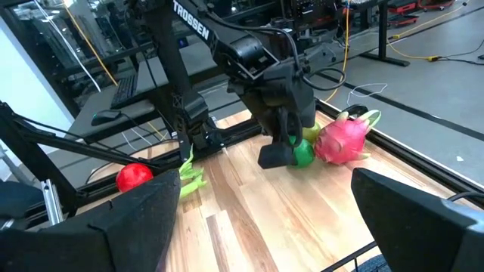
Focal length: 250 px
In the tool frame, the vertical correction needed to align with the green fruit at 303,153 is 6.5 in down.
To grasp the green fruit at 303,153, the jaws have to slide right.
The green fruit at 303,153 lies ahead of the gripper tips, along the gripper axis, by 15.1 in.
